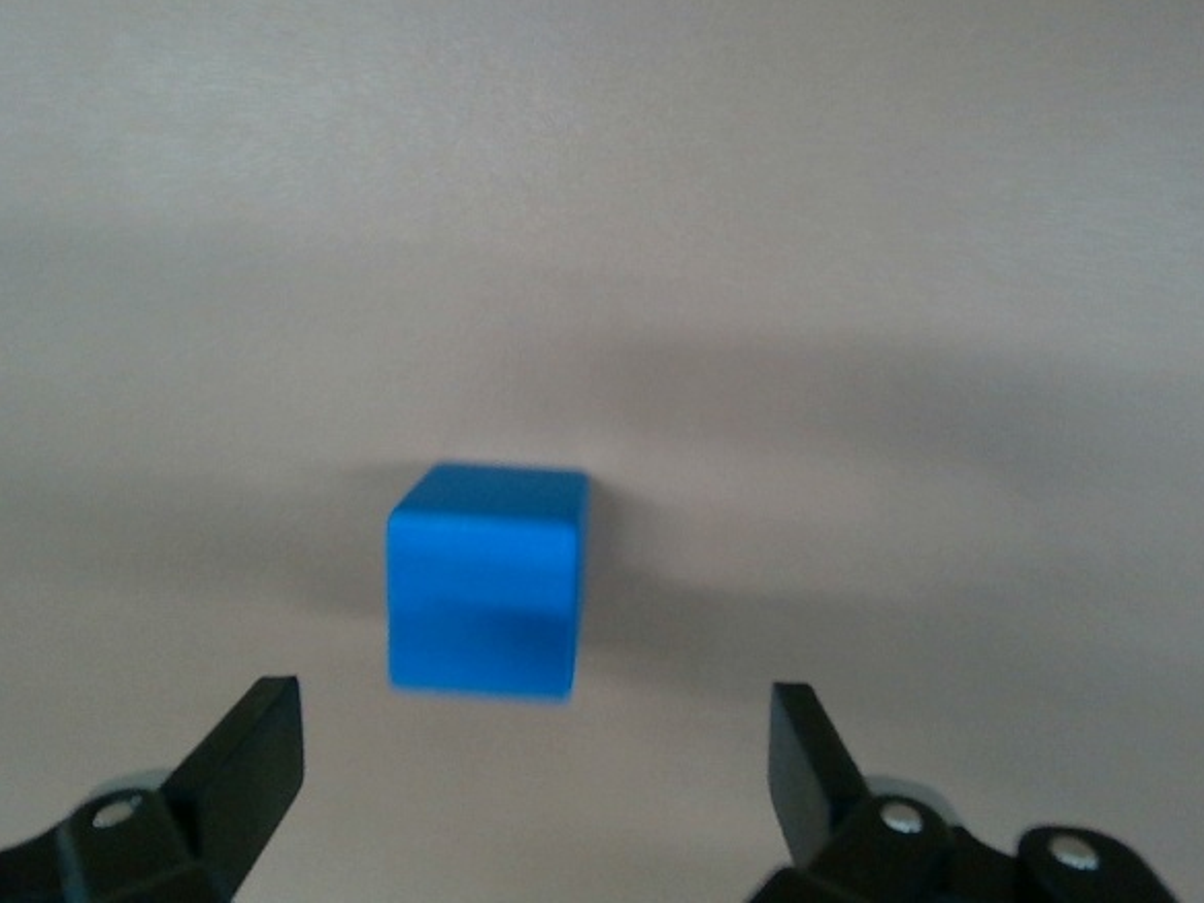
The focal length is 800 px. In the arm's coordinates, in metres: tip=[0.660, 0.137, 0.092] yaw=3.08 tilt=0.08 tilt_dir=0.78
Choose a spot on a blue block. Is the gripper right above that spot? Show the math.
Blue block: pixel (483, 541)
Spot straight below the gripper: (561, 616)
Error right in the image ≈ -0.019 m
Error up in the image ≈ 0.021 m
Image right, in the arm's axes = (cos(yaw), sin(yaw)) = (cos(3.08), sin(3.08)) = (-0.998, 0.062)
Image up, in the arm's axes = (-sin(yaw), cos(yaw)) = (-0.062, -0.998)
Move = error right × image right + error up × image up = -0.019 × (-0.998, 0.062) + 0.021 × (-0.062, -0.998) = (0.018, -0.022) m
Goal = tip + move = (0.660, 0.137) + (0.018, -0.022) = (0.678, 0.115) m
Distance to move = √(0.018² + (-0.022)²) = 0.028 m
Lined up (within 0.02 m)? 0.028 ≥ 0.02, so no
